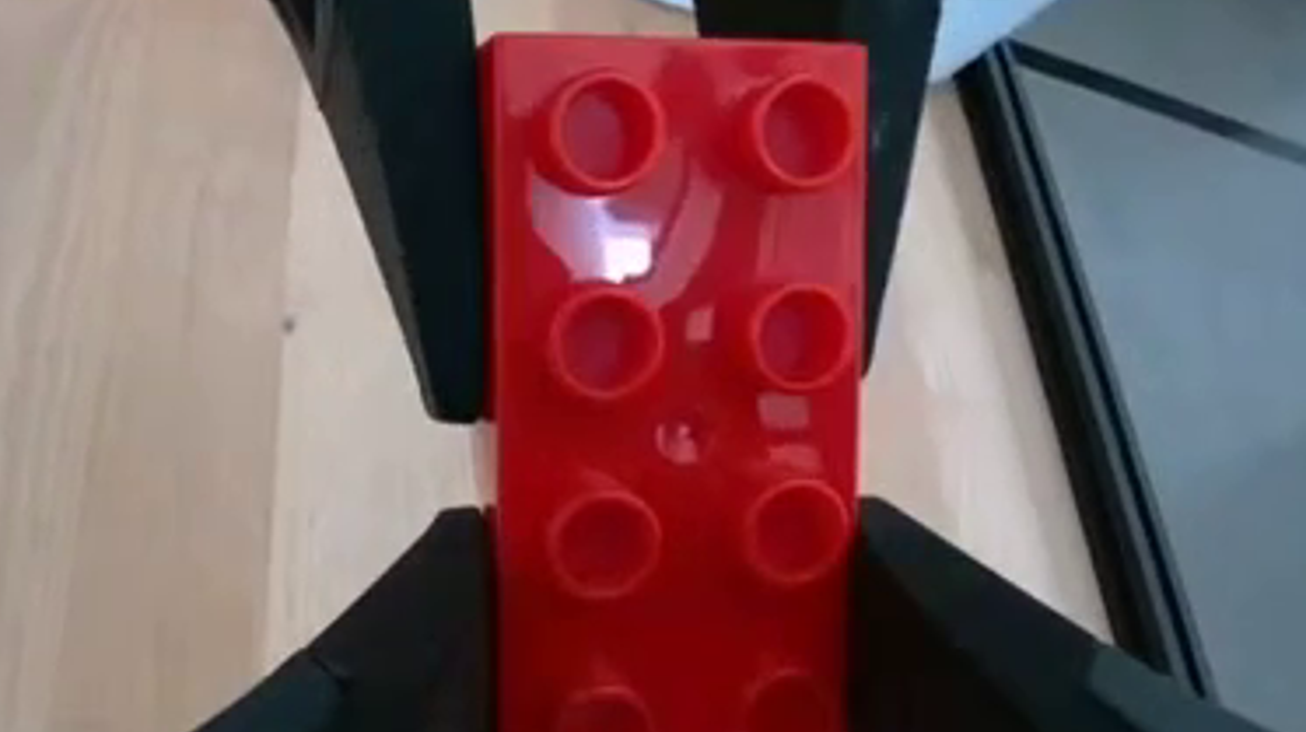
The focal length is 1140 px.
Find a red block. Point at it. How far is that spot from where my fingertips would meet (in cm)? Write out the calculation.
Where the fingertips would meet: pixel (648, 556), depth ≈ 10.9 cm
Red block: pixel (677, 145), depth ≈ 8.9 cm
Forward = object depth - fingertip depth = 8.9 - 10.9 = -2.0 cm
Right of the fingertips ≈ 0.0 cm
Down from the fingertips ≈ -3.6 cm
Total distance = √(forward² + right² + down²) = √((-2.0)² + 0.0² + (-3.6)²) = 4.1 cm
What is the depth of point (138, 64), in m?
0.327
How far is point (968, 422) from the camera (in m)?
0.408
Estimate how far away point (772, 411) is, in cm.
9.2
